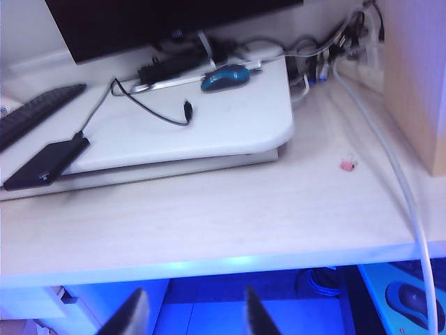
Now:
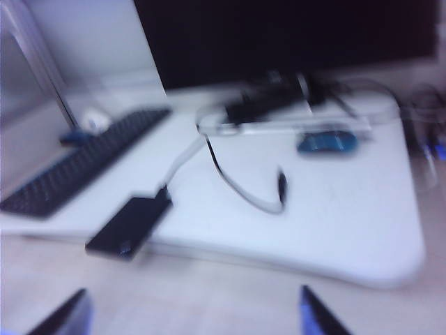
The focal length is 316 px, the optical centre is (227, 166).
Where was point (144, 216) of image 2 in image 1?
[61, 152]
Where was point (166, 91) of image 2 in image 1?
[78, 63]
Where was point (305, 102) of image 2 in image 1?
[210, 60]
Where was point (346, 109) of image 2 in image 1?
[243, 58]
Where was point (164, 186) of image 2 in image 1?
[80, 131]
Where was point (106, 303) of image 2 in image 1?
[31, 234]
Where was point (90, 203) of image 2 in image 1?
[5, 160]
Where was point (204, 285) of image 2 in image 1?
[126, 199]
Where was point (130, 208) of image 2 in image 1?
[46, 151]
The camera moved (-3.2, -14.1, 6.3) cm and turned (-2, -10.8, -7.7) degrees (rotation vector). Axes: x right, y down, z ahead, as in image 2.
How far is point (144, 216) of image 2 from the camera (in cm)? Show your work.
Same point in image 1: (61, 152)
Lens distortion: small
Corrected for the turn = (61, 152) rotated by (2, 10.8, 7.7) degrees = (134, 126)
Shift in y = 126 - 216 = -90 px
Pixels from centre = 126 - 166 = -40 px
Depth = (focal length · move down - pixels from centre · move ahead) / shift = (316 · (-14.1) - (-40) · 6.3) / (-90) = (-4455.6 - (-252)) / (-90) = -4203.6 / (-90) = 46.7 cm
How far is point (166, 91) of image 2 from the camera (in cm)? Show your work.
Same point in image 1: (78, 63)
Lens distortion: small
Corrected for the turn = (78, 63) rotated by (2, 10.8, 7.7) degrees = (159, 43)
Shift in y = 43 - 91 = -48 px
Pixels from centre = 43 - 166 = -123 px
Depth = (focal length · move down - pixels from centre · move ahead) / shift = (316 · (-14.1) - (-123) · 6.3) / (-48) = (-4455.6 - (-774.9)) / (-48) = -3680.7 / (-48) = 76.7 cm
